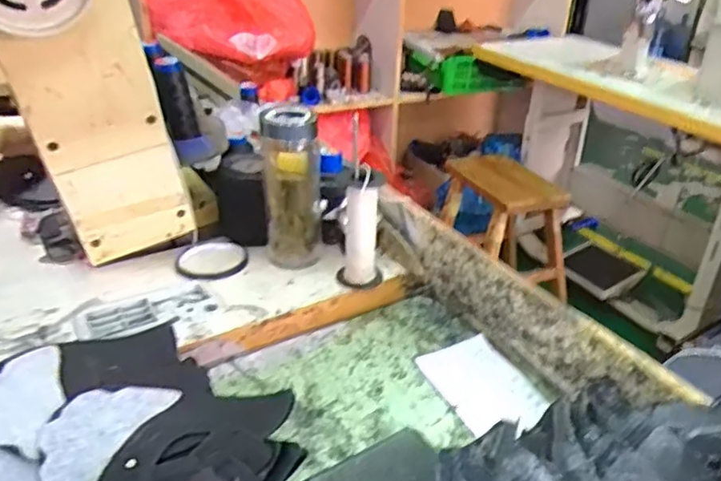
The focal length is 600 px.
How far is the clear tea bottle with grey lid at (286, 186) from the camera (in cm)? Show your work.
Edge pixels: (285, 104), (297, 268)
True size ≈ 21.7 cm
Size in the image = √((297 − 285)² + (268 − 104)²) = 164 px
Distance = focal length × true size ÷ size in the image = 600 × 21.7 ÷ 164 = 79.4 cm
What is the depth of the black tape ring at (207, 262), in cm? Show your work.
Edge pixels: (175, 264), (248, 255)
True size ≈ 10.0 cm
Size in the image = √((248 − 175)² + (264 − 255)²) = 74 px
Distance = focal length × true size ÷ size in the image = 600 × 10.0 ÷ 74 = 81.1 cm
